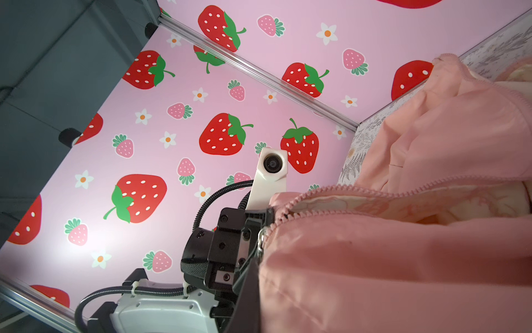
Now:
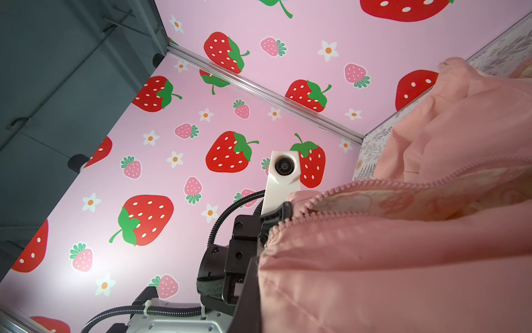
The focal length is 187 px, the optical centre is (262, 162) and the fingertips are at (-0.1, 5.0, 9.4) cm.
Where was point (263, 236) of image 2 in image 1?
[247, 231]
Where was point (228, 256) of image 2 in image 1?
[212, 246]
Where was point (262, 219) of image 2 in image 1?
[247, 214]
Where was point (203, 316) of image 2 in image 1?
[185, 295]
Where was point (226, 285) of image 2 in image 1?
[208, 273]
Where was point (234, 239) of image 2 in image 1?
[219, 230]
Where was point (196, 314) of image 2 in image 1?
[179, 294]
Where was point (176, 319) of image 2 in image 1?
[161, 298]
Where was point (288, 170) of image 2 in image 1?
[276, 168]
